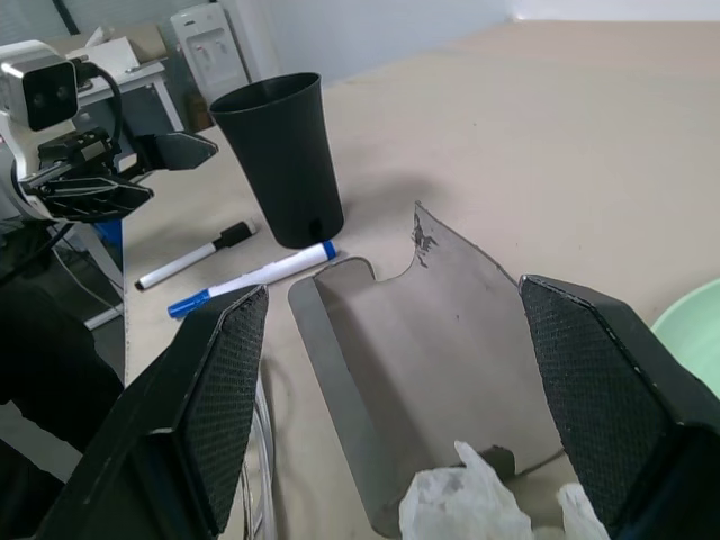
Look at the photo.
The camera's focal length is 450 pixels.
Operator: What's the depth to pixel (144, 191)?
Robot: The depth is 29.9 cm.
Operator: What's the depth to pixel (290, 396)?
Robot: The depth is 23.8 cm.
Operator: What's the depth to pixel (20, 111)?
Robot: The depth is 29.1 cm.
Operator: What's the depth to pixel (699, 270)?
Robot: The depth is 24.2 cm.
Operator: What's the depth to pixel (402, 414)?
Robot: The depth is 21.1 cm.
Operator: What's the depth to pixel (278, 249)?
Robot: The depth is 37.0 cm.
